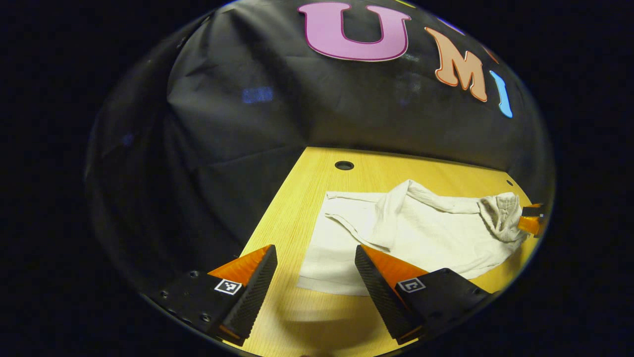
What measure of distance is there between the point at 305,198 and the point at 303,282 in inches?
7.10

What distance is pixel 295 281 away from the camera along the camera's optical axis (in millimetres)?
151

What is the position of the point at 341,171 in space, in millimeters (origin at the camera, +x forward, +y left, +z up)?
(401, -64, 29)

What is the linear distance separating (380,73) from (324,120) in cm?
23.9

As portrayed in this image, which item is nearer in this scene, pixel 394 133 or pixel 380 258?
pixel 380 258

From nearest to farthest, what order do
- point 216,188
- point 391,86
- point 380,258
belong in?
point 380,258 < point 391,86 < point 216,188

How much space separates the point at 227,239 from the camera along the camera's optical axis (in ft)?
2.248

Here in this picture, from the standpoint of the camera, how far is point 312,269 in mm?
165

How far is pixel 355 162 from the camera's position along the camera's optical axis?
450 millimetres

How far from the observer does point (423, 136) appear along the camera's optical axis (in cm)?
42.2

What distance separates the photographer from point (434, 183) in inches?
13.39

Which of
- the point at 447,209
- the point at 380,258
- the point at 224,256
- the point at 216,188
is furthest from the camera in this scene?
the point at 224,256

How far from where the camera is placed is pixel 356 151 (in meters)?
0.513

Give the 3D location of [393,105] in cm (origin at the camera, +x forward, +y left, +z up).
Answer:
(37.6, -22.5, 25.0)

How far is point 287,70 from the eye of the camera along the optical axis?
32.6 cm

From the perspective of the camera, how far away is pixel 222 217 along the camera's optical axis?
641 mm

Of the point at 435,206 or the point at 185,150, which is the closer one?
the point at 435,206

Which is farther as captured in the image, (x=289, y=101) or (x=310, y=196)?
(x=289, y=101)

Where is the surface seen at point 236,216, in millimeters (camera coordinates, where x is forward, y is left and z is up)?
(664, 376, -191)

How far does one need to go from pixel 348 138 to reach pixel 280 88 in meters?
0.275

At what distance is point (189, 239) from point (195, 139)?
0.464 m

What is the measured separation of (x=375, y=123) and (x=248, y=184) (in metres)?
0.506

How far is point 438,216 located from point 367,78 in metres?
0.413
